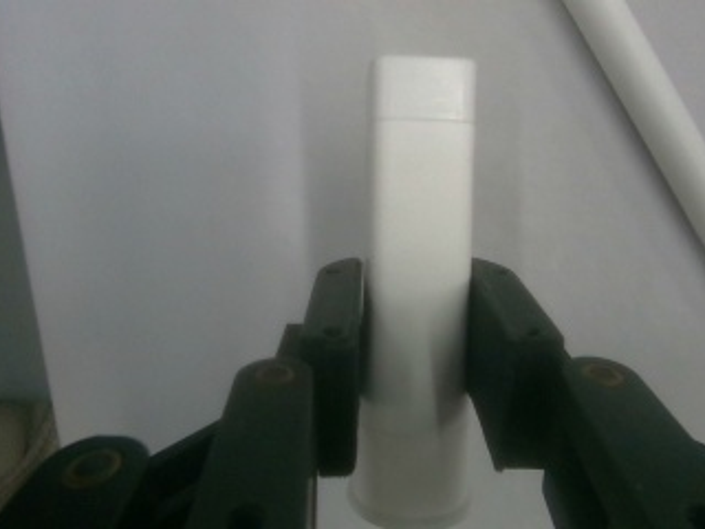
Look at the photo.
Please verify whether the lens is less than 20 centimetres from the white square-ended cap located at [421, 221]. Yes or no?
Yes.
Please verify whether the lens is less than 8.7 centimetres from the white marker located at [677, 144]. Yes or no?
No.
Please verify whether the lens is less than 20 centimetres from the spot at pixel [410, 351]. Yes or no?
Yes.
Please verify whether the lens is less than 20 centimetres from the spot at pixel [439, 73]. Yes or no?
Yes.
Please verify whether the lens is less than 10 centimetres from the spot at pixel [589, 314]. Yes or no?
No.
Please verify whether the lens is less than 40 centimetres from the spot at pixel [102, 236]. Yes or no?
Yes.
